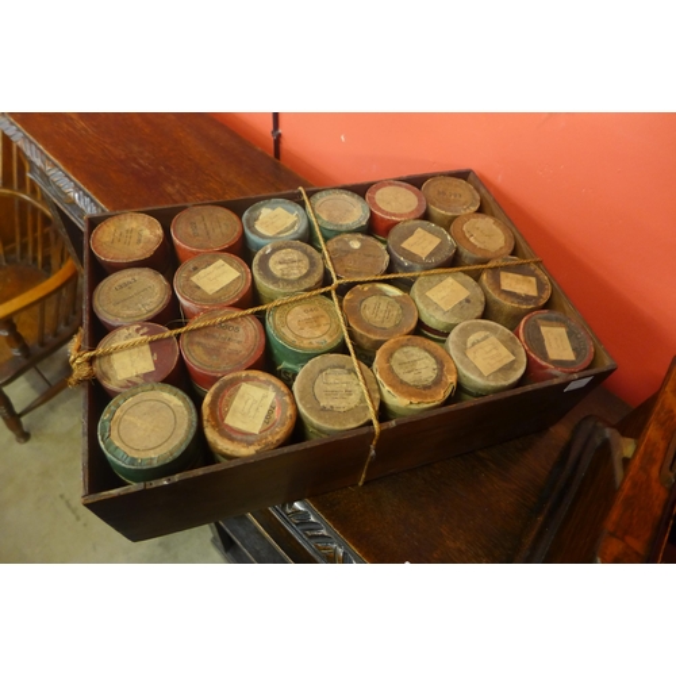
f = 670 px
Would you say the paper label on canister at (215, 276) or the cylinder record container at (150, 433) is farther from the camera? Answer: the paper label on canister
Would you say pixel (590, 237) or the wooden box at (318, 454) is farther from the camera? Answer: pixel (590, 237)
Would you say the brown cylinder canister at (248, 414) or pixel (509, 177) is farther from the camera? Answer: pixel (509, 177)
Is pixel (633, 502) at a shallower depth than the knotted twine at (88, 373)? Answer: yes
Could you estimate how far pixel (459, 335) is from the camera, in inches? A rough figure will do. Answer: 22 inches
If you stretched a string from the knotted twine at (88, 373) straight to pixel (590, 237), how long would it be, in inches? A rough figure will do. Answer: 18 inches
